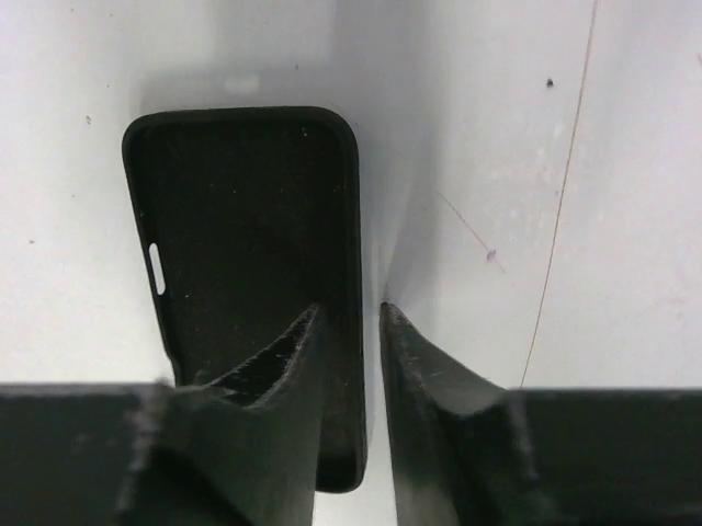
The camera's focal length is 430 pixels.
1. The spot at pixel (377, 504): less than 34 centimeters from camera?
Yes.
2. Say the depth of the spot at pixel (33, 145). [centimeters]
The spot at pixel (33, 145) appears at a camera distance of 15.5 centimeters.
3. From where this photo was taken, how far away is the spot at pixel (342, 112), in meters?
From the viewpoint of this photo, the spot at pixel (342, 112) is 0.131 meters away.
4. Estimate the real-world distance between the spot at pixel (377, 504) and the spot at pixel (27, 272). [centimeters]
The real-world distance between the spot at pixel (377, 504) and the spot at pixel (27, 272) is approximately 18.6 centimeters.
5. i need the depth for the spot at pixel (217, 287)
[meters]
Relative to the camera, the spot at pixel (217, 287) sits at a depth of 0.158 meters.
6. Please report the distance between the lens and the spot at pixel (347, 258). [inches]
In this image, the depth of the spot at pixel (347, 258) is roughly 5.7 inches.
